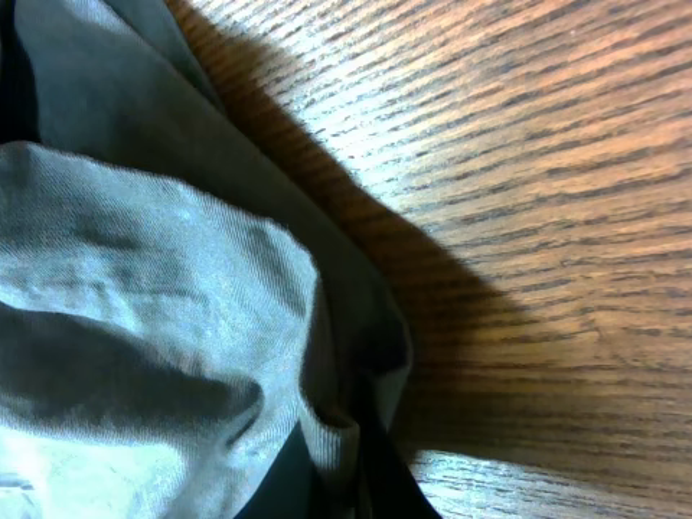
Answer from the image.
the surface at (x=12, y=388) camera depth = 12.3 cm
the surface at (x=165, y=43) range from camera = 8.9 cm
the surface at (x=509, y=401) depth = 8.0 cm
